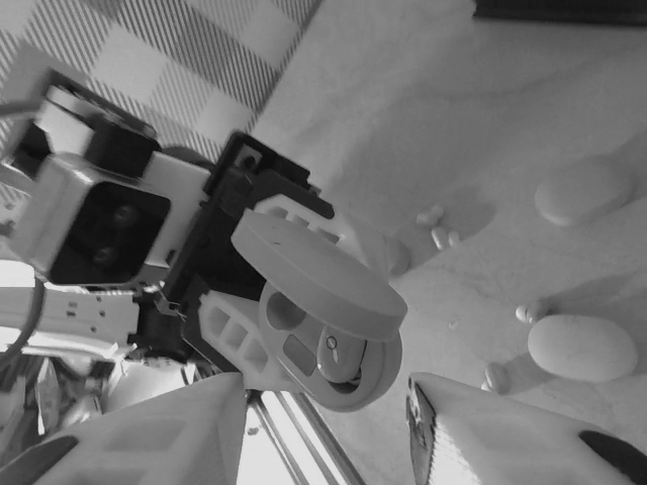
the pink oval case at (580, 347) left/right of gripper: right
